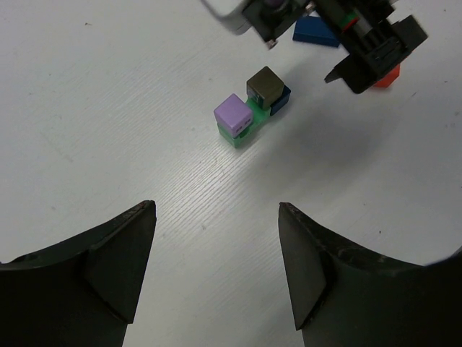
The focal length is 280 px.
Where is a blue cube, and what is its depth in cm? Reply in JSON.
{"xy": [283, 100], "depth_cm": 33.0}
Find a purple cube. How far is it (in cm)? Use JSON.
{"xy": [233, 115], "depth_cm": 29.2}
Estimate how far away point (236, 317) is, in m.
0.31
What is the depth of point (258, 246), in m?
0.33
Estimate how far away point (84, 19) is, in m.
0.40
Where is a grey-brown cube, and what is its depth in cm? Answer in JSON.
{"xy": [265, 87], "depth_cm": 29.6}
